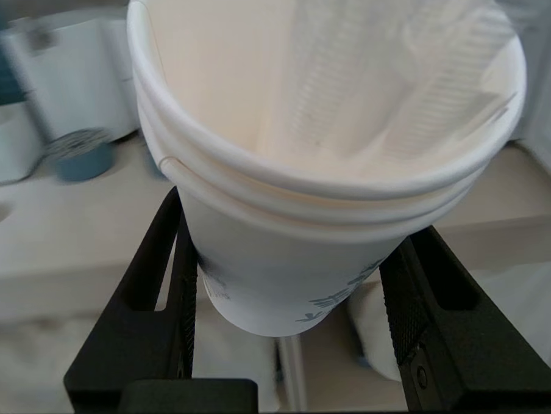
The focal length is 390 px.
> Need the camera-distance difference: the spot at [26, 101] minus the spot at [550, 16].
~252 millimetres.
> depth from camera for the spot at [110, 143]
~739 millimetres.
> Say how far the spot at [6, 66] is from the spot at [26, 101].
~73 millimetres.
